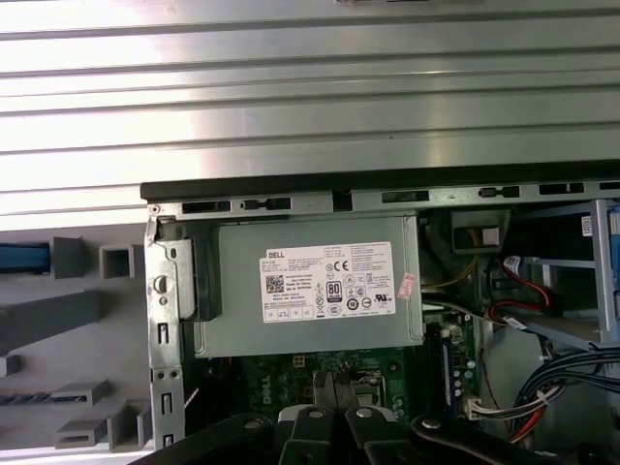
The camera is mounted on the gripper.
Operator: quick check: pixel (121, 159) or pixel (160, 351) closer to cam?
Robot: Pixel (160, 351)
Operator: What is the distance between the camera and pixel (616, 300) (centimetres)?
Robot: About 22.2 cm
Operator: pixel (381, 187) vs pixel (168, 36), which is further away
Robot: Pixel (168, 36)
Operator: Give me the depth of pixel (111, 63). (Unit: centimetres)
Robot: About 38.2 cm
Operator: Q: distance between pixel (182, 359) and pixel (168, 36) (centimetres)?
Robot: About 33.0 cm
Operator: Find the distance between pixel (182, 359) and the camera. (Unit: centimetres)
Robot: About 20.9 cm
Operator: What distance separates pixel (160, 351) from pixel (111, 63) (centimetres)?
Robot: About 31.7 cm
